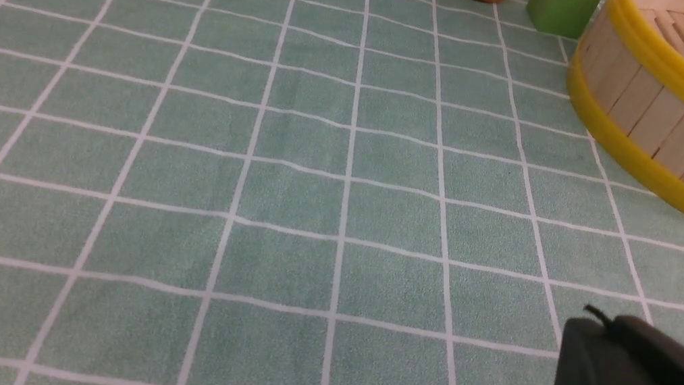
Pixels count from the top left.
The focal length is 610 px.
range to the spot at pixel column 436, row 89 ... 36 cm
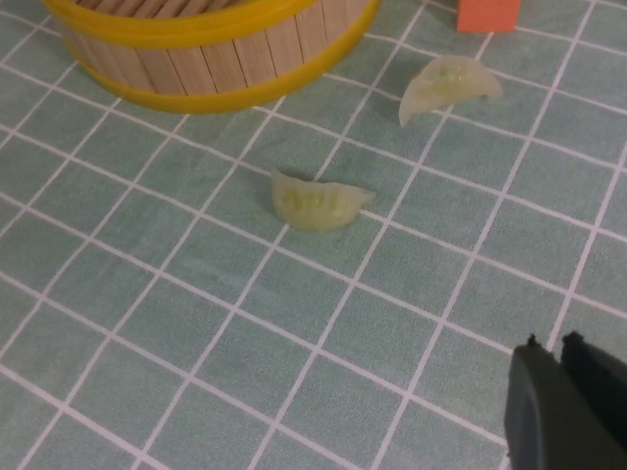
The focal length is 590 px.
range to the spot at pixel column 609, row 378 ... 9 cm
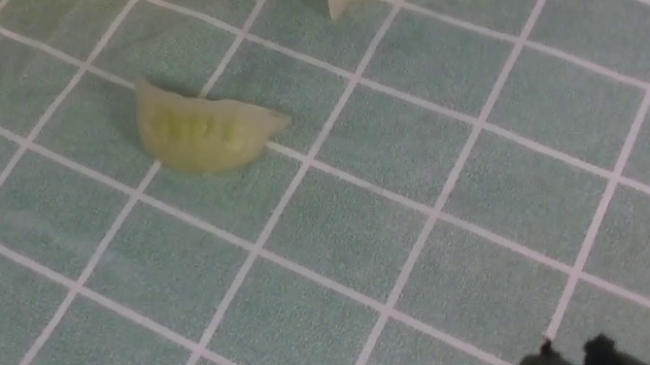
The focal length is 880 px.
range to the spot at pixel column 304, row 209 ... 31 cm
